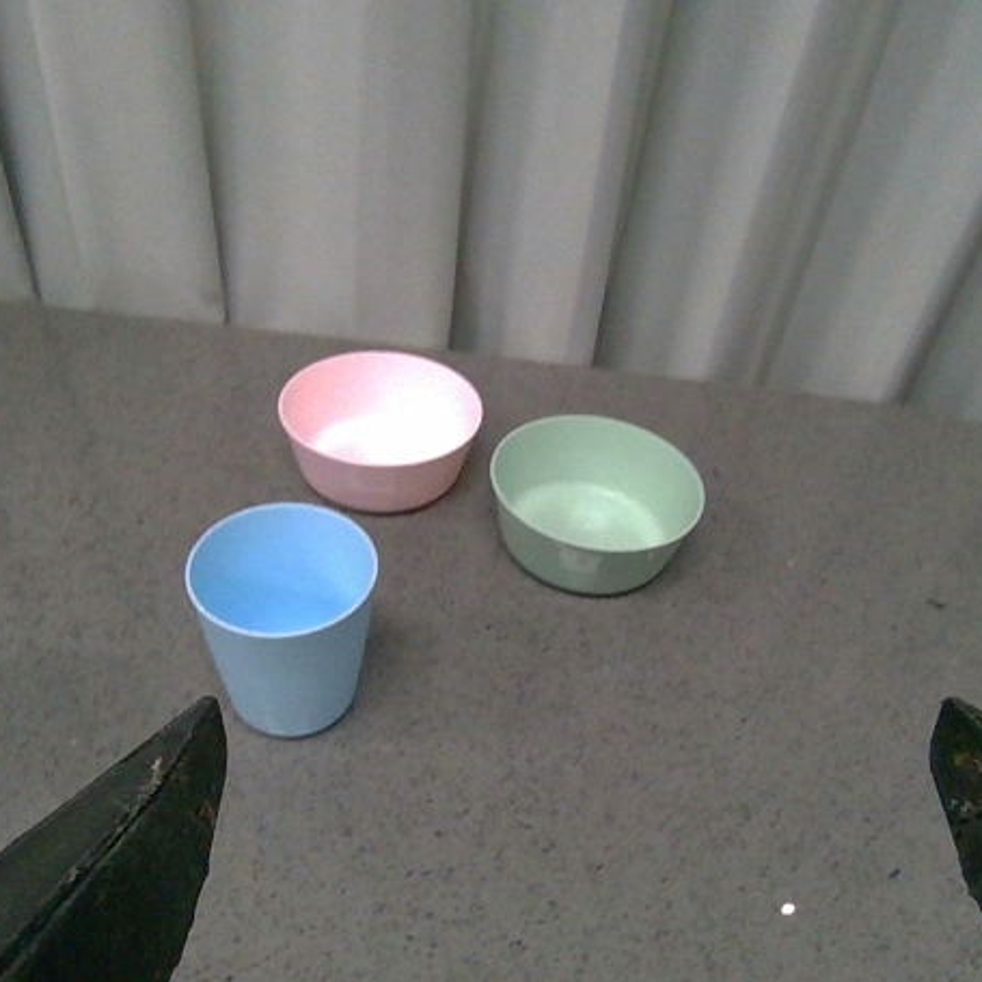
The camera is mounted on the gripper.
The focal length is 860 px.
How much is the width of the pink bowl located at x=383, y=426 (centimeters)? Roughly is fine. Close to 11 centimeters.
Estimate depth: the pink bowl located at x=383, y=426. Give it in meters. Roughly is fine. The depth is 0.56 meters.
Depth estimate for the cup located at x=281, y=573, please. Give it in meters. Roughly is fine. Roughly 0.39 meters from the viewpoint.
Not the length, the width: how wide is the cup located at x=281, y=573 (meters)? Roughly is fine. Approximately 0.06 meters.
